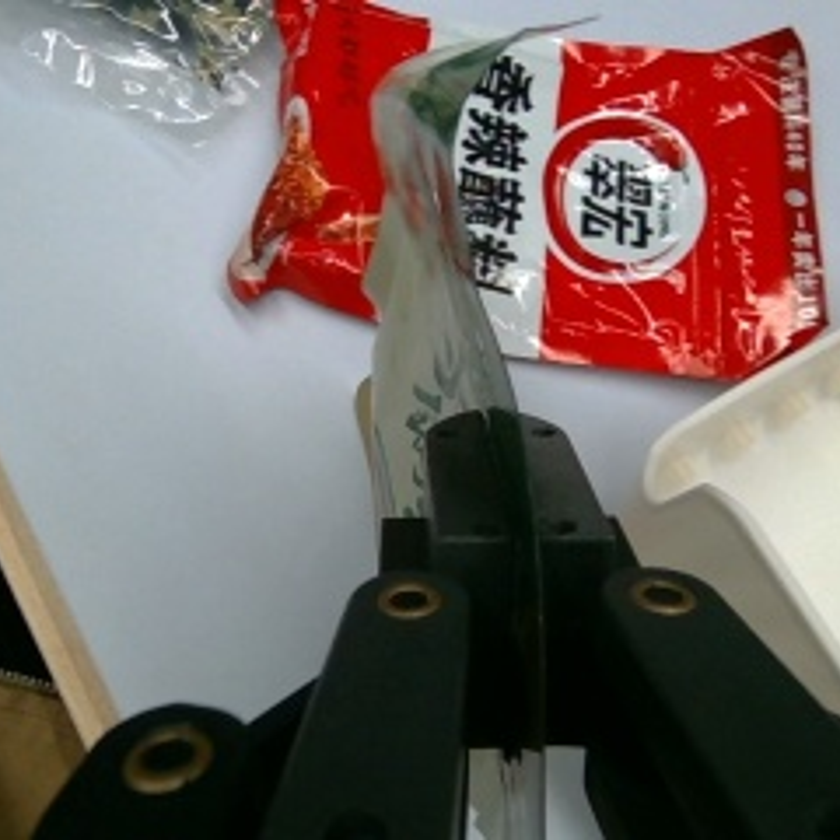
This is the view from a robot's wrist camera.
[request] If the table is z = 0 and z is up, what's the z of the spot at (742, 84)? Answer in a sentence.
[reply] Relative to the table, the height of the spot at (742, 84) is 1.7 cm.
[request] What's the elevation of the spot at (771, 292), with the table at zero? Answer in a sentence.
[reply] Measured up from the table, the spot at (771, 292) is at 1.6 cm.
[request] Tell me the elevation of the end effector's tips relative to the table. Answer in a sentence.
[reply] To bring its tips level with the table, the hand must descend 13.8 cm.
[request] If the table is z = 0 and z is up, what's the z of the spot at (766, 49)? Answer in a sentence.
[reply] Relative to the table, the height of the spot at (766, 49) is 2.3 cm.
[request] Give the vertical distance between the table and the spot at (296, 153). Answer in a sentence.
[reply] The spot at (296, 153) is 2.7 cm above the table.
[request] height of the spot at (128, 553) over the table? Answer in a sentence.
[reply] Relative to the table, the height of the spot at (128, 553) is 0.0 cm.
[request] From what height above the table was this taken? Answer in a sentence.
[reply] The lens's height over the table is 24.3 cm.
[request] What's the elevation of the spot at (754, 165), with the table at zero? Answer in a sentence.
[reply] Measured up from the table, the spot at (754, 165) is at 1.5 cm.
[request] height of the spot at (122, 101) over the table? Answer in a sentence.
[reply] Relative to the table, the height of the spot at (122, 101) is 0.0 cm.
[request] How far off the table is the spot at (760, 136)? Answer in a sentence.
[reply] Relative to the table, the height of the spot at (760, 136) is 1.6 cm.
